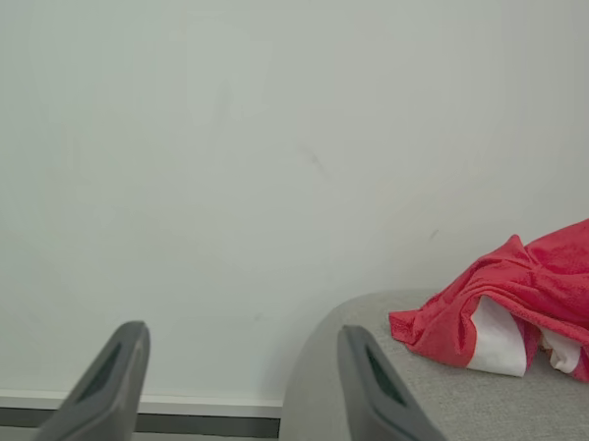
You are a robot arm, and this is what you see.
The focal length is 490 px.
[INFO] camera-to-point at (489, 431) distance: 11.4 in
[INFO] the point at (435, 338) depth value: 13.7 in
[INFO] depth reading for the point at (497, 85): 22.2 in
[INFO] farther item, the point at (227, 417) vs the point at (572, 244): The point at (227, 417)
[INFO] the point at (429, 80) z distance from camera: 21.9 in
